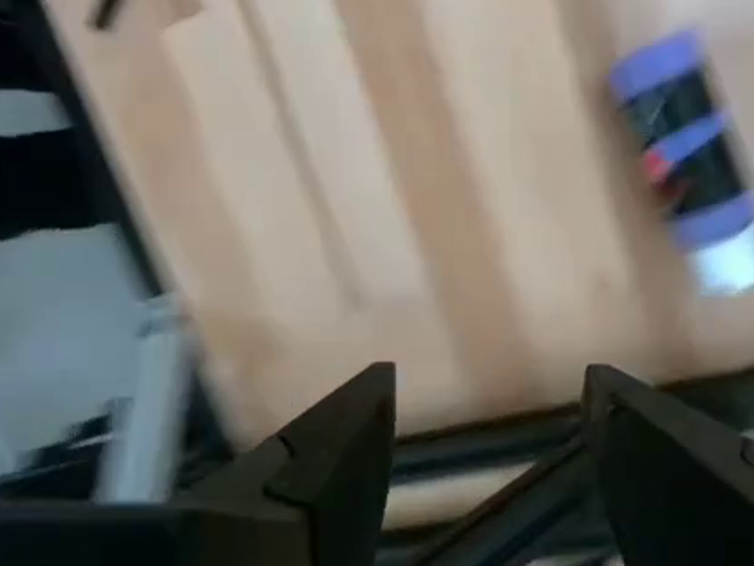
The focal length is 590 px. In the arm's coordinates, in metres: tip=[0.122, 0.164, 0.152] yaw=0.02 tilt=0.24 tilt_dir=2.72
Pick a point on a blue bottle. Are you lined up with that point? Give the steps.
Blue bottle: pixel (689, 160)
Where the gripper would land: (539, 235)
Error right in the picture ≈ 0.056 m
Error up in the picture ≈ 0.035 m
Picture right, in the arm's axes = (cos(yaw), sin(yaw)) = (cos(0.02), sin(0.02)) = (1.000, 0.020)
Picture up, in the arm's axes = (-sin(yaw), cos(yaw)) = (-0.020, 1.000)
Move = error right * picture right + error up * picture up = 0.056 * (1.000, 0.020) + 0.035 * (-0.020, 1.000) = (0.055, 0.036) m
New position = tip + move = (0.122, 0.164) + (0.055, 0.036) = (0.177, 0.200) m
Length of the move = sqrt(0.055^2 + 0.036^2) = 0.066 m
Lined up (within 0.02 m)? 0.066 >= 0.02, so no
